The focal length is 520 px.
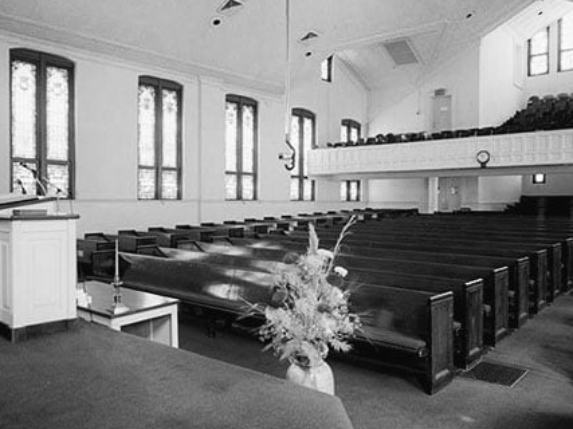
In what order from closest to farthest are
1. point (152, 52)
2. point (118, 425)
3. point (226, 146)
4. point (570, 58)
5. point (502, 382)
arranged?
point (118, 425) → point (502, 382) → point (152, 52) → point (226, 146) → point (570, 58)

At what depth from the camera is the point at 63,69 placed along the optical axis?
1046 centimetres

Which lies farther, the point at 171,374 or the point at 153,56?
the point at 153,56

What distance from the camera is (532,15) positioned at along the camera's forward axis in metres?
17.5

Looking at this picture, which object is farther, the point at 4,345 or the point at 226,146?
the point at 226,146

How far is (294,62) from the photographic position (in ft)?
45.3

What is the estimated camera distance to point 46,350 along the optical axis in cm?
304

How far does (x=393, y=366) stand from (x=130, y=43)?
9298 millimetres

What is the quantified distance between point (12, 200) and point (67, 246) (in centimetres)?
47

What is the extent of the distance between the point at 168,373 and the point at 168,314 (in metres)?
1.36

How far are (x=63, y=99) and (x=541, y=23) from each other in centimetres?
1649

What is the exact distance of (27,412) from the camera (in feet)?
7.39

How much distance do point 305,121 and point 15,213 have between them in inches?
544

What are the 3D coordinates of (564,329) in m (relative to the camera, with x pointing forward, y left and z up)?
(5.28, -2.83, -1.17)

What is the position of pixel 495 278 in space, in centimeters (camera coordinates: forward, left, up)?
(463, -188, -57)

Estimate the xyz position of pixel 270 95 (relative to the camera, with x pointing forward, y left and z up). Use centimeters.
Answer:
(1493, 47, 346)

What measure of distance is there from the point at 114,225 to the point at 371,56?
422 inches

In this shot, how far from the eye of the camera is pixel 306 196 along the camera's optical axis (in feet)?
55.0

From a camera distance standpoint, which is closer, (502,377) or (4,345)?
(4,345)

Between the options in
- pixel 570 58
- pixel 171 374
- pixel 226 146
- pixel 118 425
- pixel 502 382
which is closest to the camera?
pixel 118 425

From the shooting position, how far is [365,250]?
675cm

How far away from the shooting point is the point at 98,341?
128 inches

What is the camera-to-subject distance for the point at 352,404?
3.49 metres
